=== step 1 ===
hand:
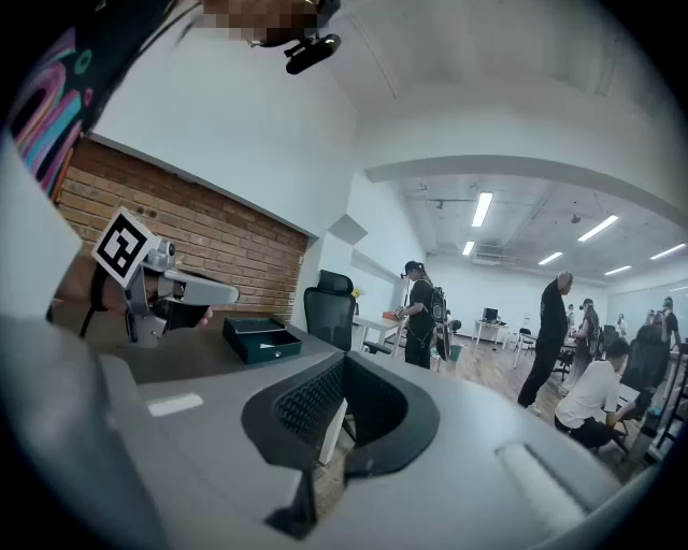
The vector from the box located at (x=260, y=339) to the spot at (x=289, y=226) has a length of 31 inches.
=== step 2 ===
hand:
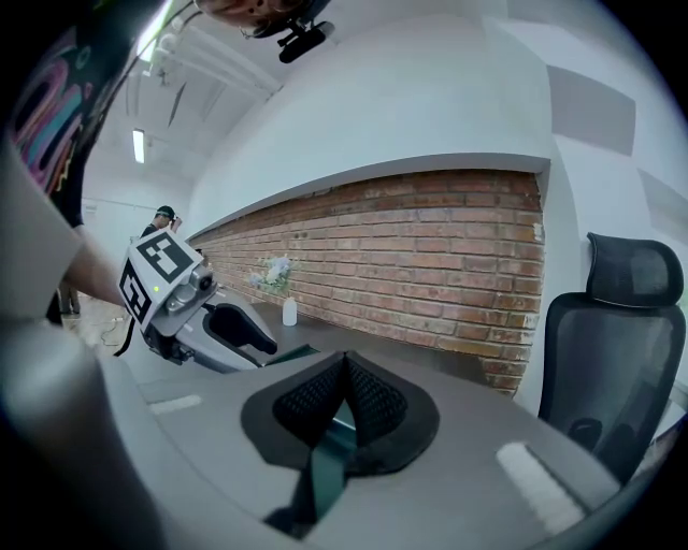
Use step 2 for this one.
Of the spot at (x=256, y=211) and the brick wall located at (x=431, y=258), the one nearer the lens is the brick wall located at (x=431, y=258).
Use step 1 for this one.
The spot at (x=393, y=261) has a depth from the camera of 103 inches.
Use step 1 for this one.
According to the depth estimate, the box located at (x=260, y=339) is 23 inches from the camera.
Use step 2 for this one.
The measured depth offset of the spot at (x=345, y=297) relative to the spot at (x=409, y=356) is 10 inches.
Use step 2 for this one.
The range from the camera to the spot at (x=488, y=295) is 17 inches.
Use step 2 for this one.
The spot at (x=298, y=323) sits 29 inches from the camera.
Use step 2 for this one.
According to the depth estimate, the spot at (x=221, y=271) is 63 inches from the camera.
